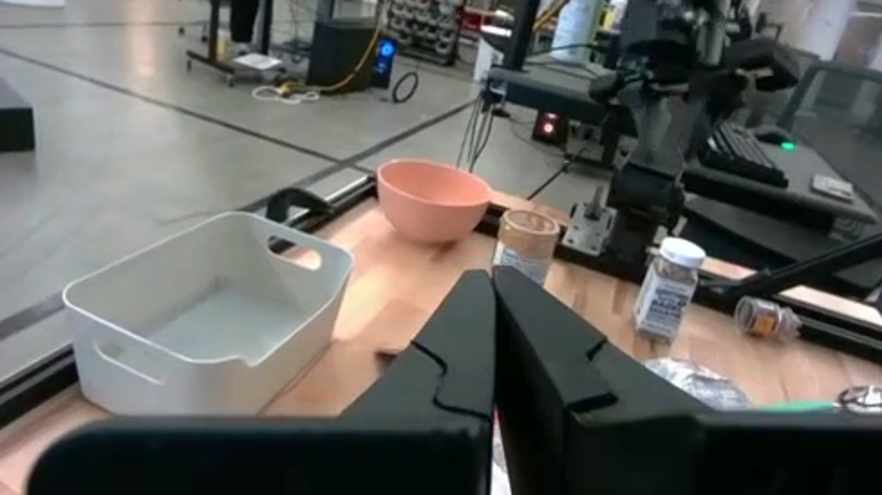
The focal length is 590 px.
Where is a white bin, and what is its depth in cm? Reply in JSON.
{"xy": [205, 317], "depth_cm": 51.6}
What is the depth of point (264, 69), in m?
4.551
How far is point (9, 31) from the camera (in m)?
4.520
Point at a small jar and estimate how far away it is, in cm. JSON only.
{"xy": [671, 275], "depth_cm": 60.8}
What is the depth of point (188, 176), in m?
2.892
